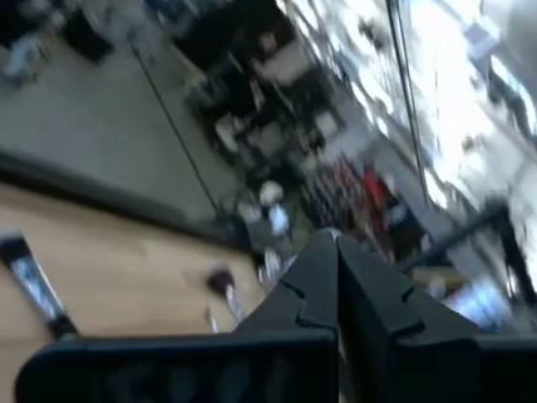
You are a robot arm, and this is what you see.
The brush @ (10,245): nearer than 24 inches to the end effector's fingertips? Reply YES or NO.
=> YES
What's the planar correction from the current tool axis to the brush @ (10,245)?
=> 7.7 inches to the left, then 2.8 inches down
